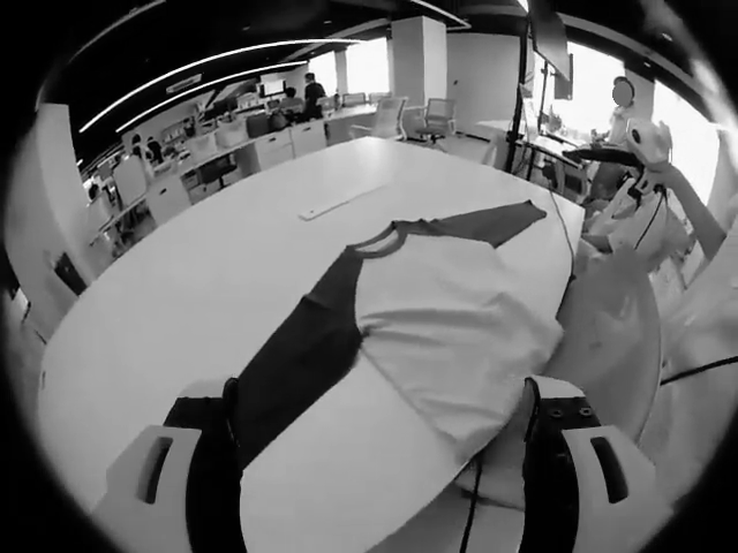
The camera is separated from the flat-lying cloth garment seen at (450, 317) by 34.6 centimetres.
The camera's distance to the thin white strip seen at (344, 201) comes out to 64.7 centimetres.
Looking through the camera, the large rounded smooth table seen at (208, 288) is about 42.5 centimetres away.
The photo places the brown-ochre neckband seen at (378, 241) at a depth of 49.7 centimetres.
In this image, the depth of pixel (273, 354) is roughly 32.0 centimetres.
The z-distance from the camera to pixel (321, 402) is 27.0 centimetres.
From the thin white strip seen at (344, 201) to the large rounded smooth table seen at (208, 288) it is 41.8 centimetres.
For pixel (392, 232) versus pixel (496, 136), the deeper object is pixel (496, 136).
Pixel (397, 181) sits 73.4 centimetres from the camera.
